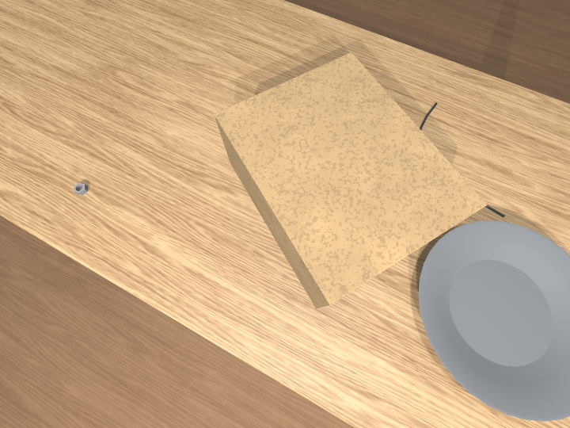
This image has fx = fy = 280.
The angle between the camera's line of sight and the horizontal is 70 deg.
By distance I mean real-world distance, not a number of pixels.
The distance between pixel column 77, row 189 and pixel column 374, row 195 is 14.1 inches.
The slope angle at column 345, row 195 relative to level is 0 deg.
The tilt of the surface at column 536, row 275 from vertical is 68 deg.
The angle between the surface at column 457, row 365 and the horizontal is 28 deg.
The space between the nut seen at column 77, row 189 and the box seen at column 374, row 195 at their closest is 7.2 inches.
